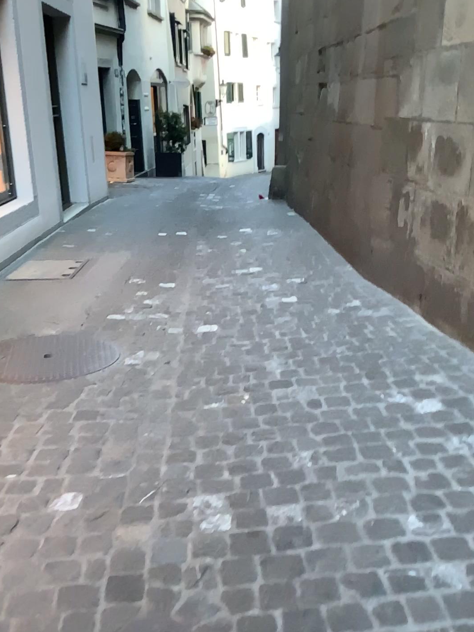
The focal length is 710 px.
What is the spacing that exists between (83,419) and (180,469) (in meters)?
0.60

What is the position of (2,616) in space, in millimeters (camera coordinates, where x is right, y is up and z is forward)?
(-573, -736, 1749)

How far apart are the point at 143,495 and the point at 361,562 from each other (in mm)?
749

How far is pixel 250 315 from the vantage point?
13.3 feet

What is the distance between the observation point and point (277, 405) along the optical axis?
9.35 ft

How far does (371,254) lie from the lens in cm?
469

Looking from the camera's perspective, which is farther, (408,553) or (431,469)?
(431,469)

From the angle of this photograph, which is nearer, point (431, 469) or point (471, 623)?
point (471, 623)

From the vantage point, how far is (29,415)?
2.87 meters

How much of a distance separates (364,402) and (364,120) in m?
2.58

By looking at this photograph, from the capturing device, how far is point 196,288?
15.3 feet

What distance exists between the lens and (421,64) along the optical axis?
3766 mm

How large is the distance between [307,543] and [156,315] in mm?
2362

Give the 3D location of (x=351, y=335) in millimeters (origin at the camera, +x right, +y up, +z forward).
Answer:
(584, -99, 3615)

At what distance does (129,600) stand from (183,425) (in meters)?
1.00

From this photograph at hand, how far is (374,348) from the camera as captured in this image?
3405 mm

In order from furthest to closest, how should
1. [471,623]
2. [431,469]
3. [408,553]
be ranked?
[431,469] → [408,553] → [471,623]

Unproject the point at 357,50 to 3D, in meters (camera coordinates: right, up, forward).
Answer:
(0.83, 1.83, 4.90)

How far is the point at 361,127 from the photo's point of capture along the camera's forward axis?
4.85 meters

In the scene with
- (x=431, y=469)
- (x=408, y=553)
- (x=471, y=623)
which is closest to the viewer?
(x=471, y=623)

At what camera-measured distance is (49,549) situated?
2.01 m

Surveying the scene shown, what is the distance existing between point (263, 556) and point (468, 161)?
220 cm
